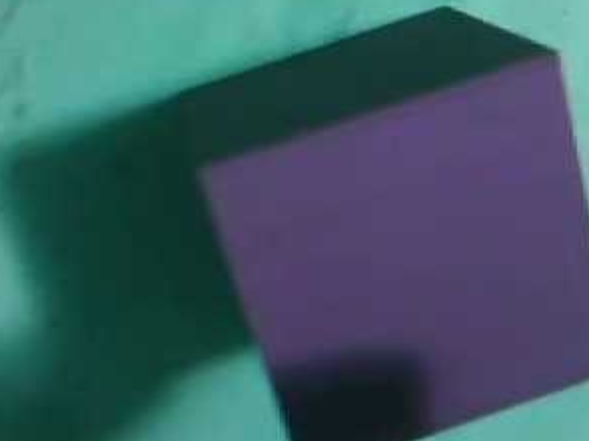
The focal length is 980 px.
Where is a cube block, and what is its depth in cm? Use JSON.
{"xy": [412, 250], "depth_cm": 15.7}
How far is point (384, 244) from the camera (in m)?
0.156
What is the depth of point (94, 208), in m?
0.202
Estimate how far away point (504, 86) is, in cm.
15.1
